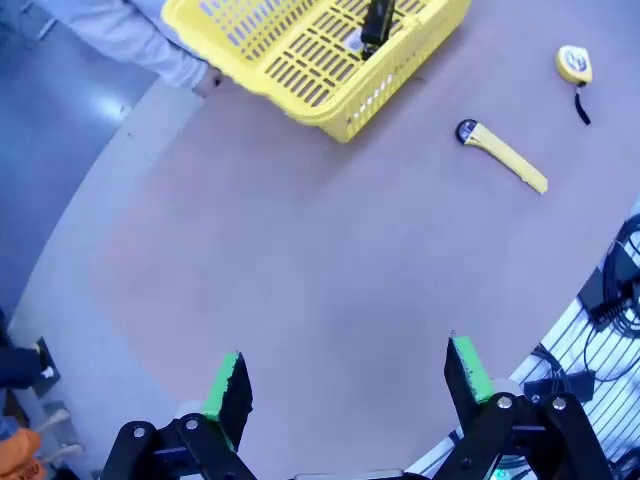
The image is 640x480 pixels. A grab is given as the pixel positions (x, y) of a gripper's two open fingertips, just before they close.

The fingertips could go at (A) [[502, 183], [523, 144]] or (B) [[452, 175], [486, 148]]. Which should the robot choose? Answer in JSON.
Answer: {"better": "A", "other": "finger_hits_object"}

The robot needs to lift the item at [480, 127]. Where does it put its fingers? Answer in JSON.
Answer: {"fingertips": [[496, 170], [509, 141]]}

